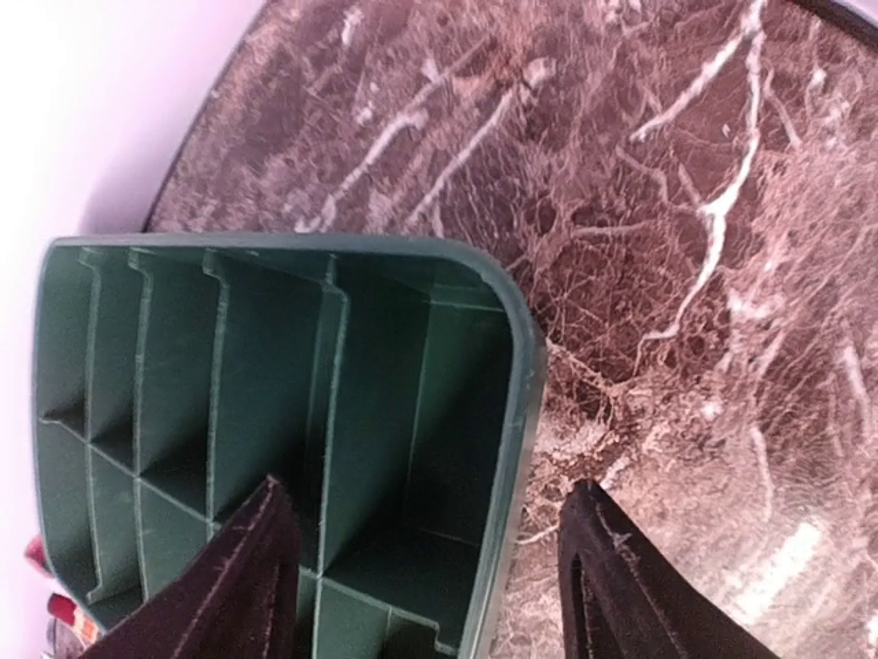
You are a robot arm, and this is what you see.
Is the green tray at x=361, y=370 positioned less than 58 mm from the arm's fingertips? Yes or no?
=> no
